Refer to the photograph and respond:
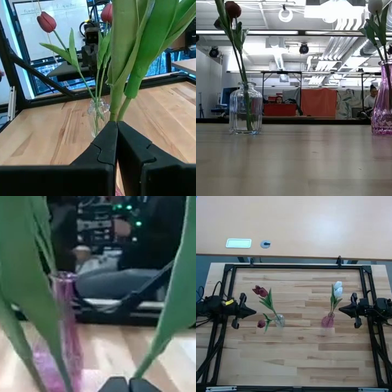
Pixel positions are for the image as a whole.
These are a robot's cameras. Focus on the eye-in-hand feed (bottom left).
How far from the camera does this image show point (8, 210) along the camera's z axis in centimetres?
12.4

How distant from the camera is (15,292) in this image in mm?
137

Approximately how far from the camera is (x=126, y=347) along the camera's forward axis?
27.01 inches

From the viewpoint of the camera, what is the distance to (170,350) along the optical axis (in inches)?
27.07

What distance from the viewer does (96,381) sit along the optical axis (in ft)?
1.820

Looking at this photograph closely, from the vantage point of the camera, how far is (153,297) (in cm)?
85.8

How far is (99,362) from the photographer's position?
2.017 feet

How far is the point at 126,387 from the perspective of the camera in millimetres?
94

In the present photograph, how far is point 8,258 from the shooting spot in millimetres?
130
